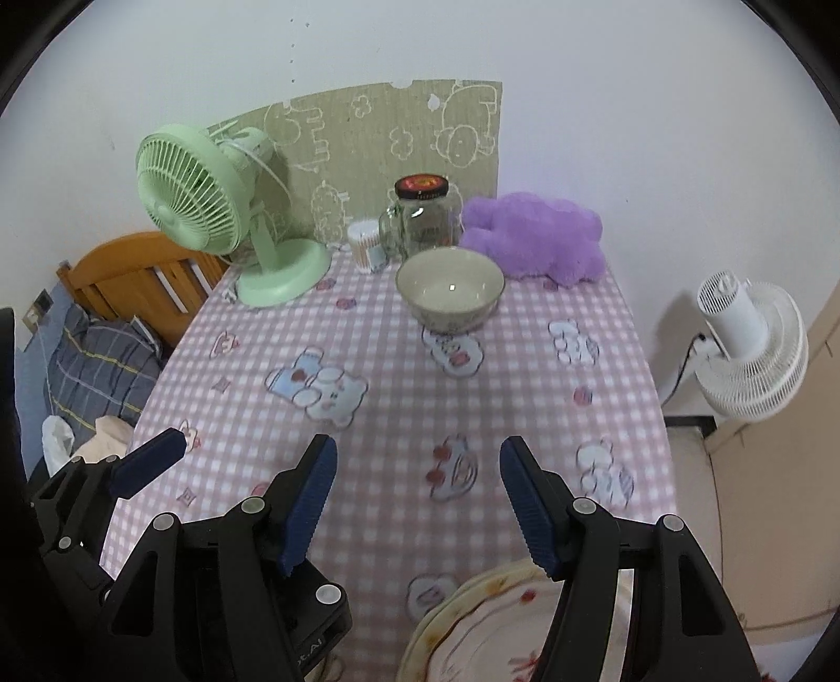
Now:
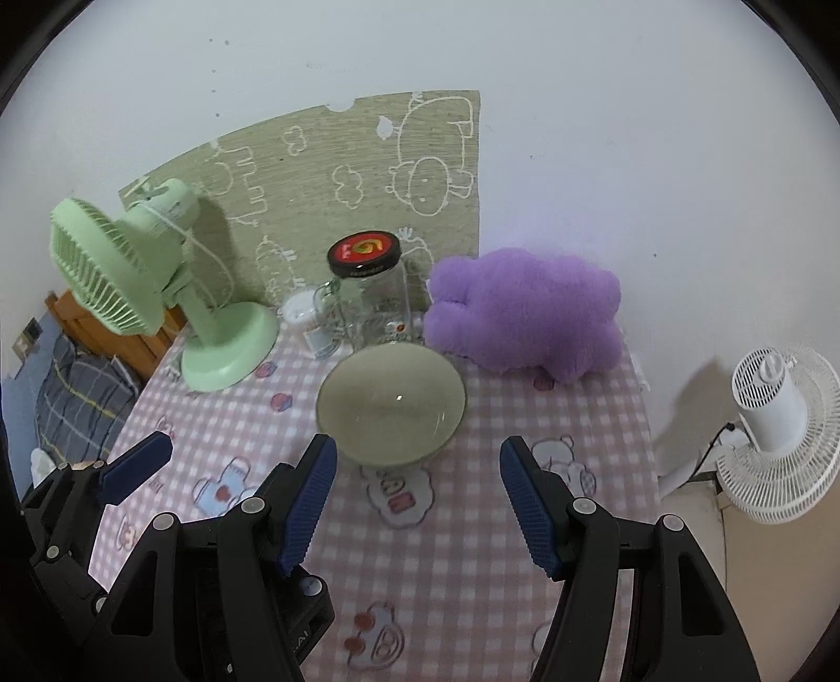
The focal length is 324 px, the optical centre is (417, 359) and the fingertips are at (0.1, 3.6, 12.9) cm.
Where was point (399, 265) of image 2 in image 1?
[446, 197]
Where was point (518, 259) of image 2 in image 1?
[528, 199]
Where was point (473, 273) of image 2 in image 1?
[495, 208]
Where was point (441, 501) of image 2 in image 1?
[489, 357]
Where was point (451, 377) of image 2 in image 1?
[491, 265]
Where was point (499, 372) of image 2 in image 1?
[517, 277]
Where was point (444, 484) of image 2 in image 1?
[489, 346]
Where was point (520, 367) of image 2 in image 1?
[533, 274]
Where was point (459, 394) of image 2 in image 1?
[498, 274]
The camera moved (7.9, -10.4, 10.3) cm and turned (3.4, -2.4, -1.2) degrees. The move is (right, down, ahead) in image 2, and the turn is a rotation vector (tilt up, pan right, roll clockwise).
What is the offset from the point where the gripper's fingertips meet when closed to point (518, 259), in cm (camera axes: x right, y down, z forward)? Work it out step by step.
Same point in image 1: (528, 199)
Lens distortion: too large to triangulate
Depth by eye ≈ 31.6 cm
Right of the camera ≈ 10.6 cm
Down from the camera ≈ -10.5 cm
Offset = (right, down, depth) - fingertips = (10.6, -10.5, 31.6) - (0.1, 3.6, 12.9) = (10.5, -14.1, 18.7) cm
Between the fingers? no
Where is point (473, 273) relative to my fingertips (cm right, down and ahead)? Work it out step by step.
Same point in image 1: (495, 208)
Lens distortion: too large to triangulate
Depth by eye ≈ 33.9 cm
Right of the camera ≈ 6.1 cm
Down from the camera ≈ -9.3 cm
Offset = (right, down, depth) - fingertips = (6.1, -9.3, 33.9) - (0.1, 3.6, 12.9) = (6.0, -12.9, 21.0) cm
Between the fingers? no
